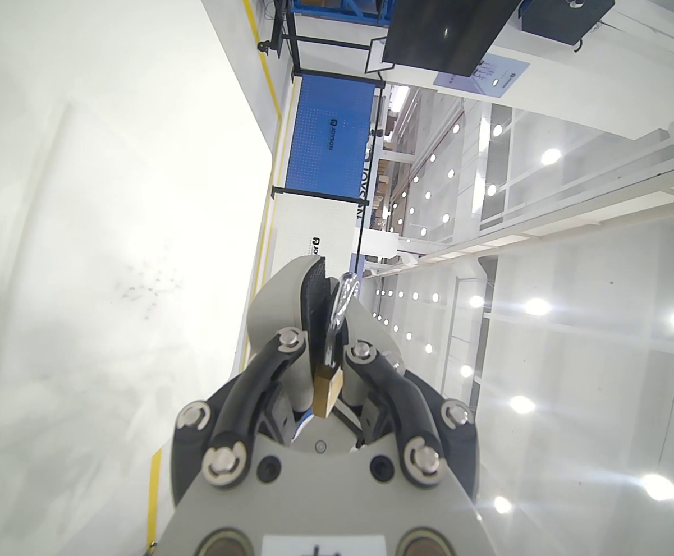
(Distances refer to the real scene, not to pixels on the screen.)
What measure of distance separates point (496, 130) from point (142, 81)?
31.289ft

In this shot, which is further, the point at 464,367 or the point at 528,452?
the point at 464,367

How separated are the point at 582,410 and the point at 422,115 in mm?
9685

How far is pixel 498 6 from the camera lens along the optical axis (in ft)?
5.578

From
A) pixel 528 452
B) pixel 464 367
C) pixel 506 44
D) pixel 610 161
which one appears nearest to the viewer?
pixel 506 44

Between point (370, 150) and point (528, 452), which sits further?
point (528, 452)

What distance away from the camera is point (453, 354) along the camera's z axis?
27.750ft

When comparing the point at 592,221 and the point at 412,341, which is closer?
the point at 592,221

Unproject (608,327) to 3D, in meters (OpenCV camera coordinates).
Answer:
(5.713, 1.045, 5.333)

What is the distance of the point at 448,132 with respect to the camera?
884.6 cm

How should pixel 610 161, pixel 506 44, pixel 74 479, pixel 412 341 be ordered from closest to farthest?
pixel 74 479, pixel 506 44, pixel 610 161, pixel 412 341

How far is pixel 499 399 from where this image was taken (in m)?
7.020

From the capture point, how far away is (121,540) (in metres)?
1.277

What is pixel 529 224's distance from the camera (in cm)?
661.3

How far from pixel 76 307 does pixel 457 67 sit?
3095mm

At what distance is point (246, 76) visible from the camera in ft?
6.540

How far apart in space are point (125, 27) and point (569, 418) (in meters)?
8.260

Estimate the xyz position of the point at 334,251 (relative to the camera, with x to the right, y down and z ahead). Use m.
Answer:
(-0.026, -0.325, 3.264)

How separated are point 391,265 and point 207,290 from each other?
1048.1 centimetres

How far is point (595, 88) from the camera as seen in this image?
2646mm

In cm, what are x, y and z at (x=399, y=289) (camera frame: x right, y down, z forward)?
(259.1, 48.7, 1111.1)

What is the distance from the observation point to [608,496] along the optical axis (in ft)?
15.142

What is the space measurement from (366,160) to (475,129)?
644.4cm
